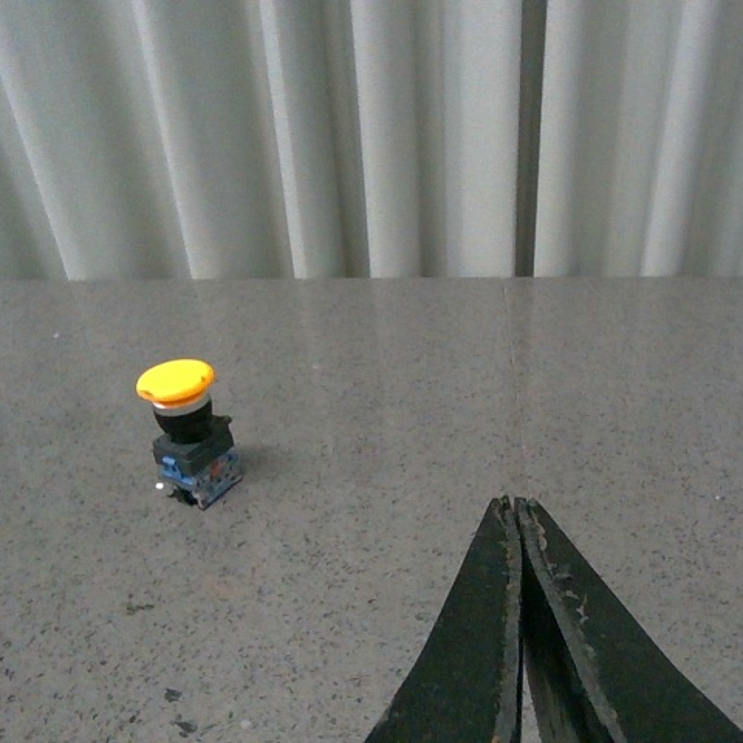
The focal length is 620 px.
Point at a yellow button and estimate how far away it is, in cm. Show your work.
Position in the image: (174, 383)
Endpoints: (136, 383), (211, 383)
Apparent size = 211 - 136 = 75 px
True size ~ 3.8 cm
Depth = focal length * true size / apparent size = 620 * 3.8 / 75 = 31.4 cm
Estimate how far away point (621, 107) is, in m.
0.60
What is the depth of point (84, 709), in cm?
24.2
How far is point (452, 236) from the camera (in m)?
0.68
